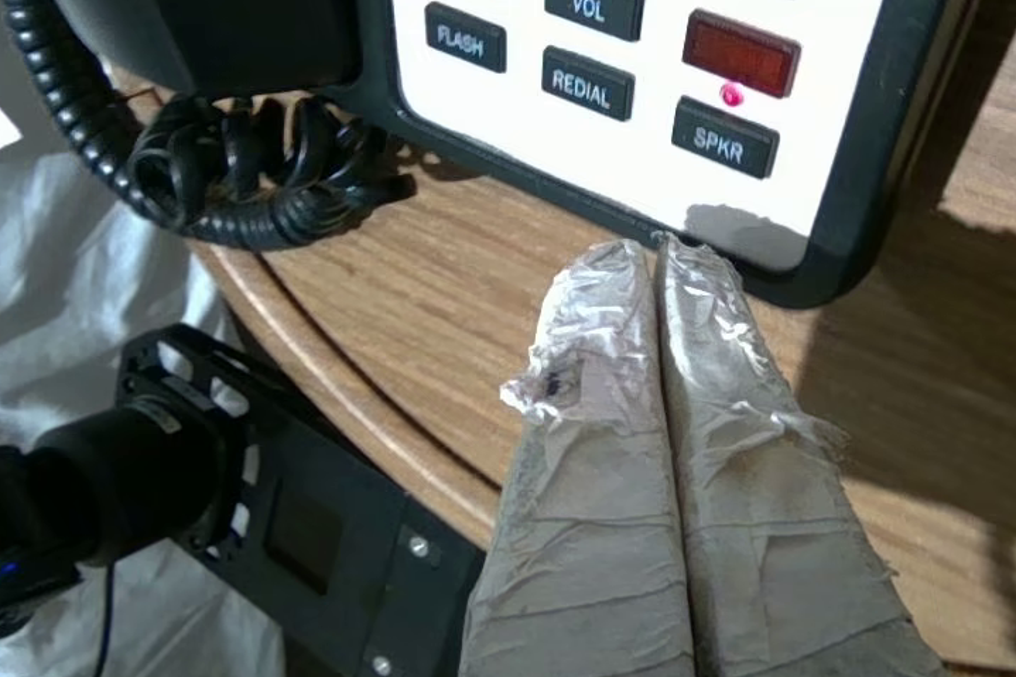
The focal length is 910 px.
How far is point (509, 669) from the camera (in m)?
0.071
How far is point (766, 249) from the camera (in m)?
0.126
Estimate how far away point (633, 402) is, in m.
0.095
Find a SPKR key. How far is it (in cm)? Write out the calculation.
Pixel: (724, 137)
Edge pixels: (674, 119), (773, 158)
Span in the image = √((773 − 674)² + (158 − 119)²) = 106 px
Actual span ≈ 1.4 cm
Depth = focal length × actual span / span in the image = 910 × 1.4 / 106 = 12.0 cm
